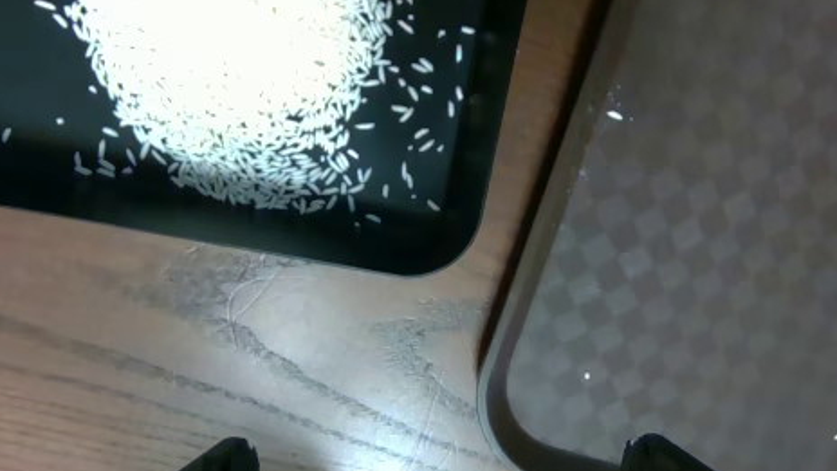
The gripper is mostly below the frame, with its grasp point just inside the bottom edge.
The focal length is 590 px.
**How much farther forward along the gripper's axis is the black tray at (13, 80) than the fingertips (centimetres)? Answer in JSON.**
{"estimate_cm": 15.5}

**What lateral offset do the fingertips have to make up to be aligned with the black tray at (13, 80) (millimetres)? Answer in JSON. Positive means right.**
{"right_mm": -159}

